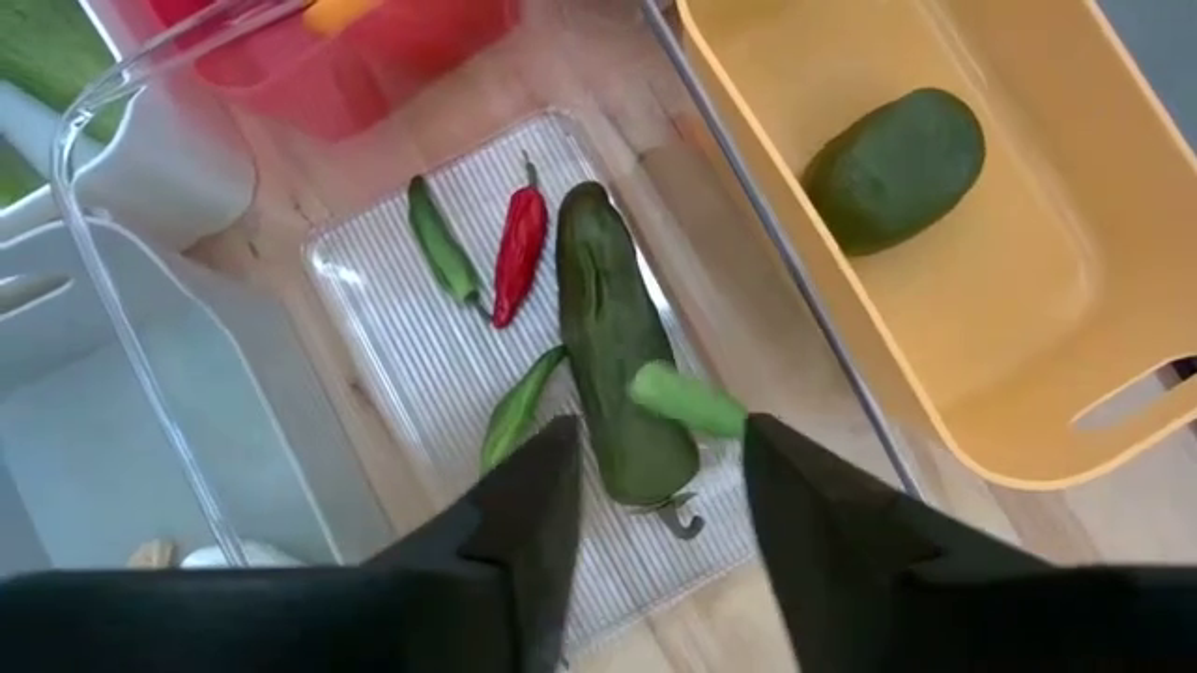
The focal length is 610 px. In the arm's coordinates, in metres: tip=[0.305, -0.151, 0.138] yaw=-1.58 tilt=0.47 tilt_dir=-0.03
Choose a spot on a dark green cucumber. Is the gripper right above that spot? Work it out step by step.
Dark green cucumber: pixel (608, 346)
Spot straight below the gripper: (632, 425)
Offset right in the image ≈ -0.008 m
Offset up in the image ≈ 0.028 m
Image right, in the arm's axes = (cos(yaw), sin(yaw)) = (cos(-1.58), sin(-1.58)) = (-0.009, -1.000)
Image up, in the arm's axes = (-sin(yaw), cos(yaw)) = (1.000, -0.009)
Move = offset right · image right + offset up · image up = -0.008 · (-0.009, -1.000) + 0.028 · (1.000, -0.009) = (0.028, 0.008) m
Target = tip + move = (0.305, -0.151) + (0.028, 0.008) = (0.333, -0.143) m
Length of the move = √(0.028² + 0.008²) = 0.029 m
Lined up (within 0.02 m)? 0.029 ≥ 0.02, so no
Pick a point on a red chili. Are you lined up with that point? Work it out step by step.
Red chili: pixel (519, 247)
Spot straight below the gripper: (632, 425)
Offset right in the image ≈ -0.044 m
Offset up in the image ≈ 0.070 m
Image right, in the arm's axes = (cos(yaw), sin(yaw)) = (cos(-1.58), sin(-1.58)) = (-0.009, -1.000)
Image up, in the arm's axes = (-sin(yaw), cos(yaw)) = (1.000, -0.009)
Move = offset right · image right + offset up · image up = -0.044 · (-0.009, -1.000) + 0.070 · (1.000, -0.009) = (0.070, 0.043) m
Target = tip + move = (0.305, -0.151) + (0.070, 0.043) = (0.375, -0.108) m
Length of the move = √(0.070² + 0.043²) = 0.082 m
Lined up (within 0.02 m)? 0.082 ≥ 0.02, so no
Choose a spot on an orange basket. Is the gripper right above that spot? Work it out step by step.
Orange basket: pixel (1048, 356)
Spot straight below the gripper: (632, 425)
Offset right in the image ≈ 0.166 m
Offset up in the image ≈ 0.028 m
Image right, in the arm's axes = (cos(yaw), sin(yaw)) = (cos(-1.58), sin(-1.58)) = (-0.009, -1.000)
Image up, in the arm's axes = (-sin(yaw), cos(yaw)) = (1.000, -0.009)
Move = offset right · image right + offset up · image up = 0.166 · (-0.009, -1.000) + 0.028 · (1.000, -0.009) = (0.027, -0.166) m
Target = tip + move = (0.305, -0.151) + (0.027, -0.166) = (0.332, -0.317) m
Length of the move = √(0.027² + (-0.166)²) = 0.168 m
Lined up (within 0.02 m)? 0.168 ≥ 0.02, so no
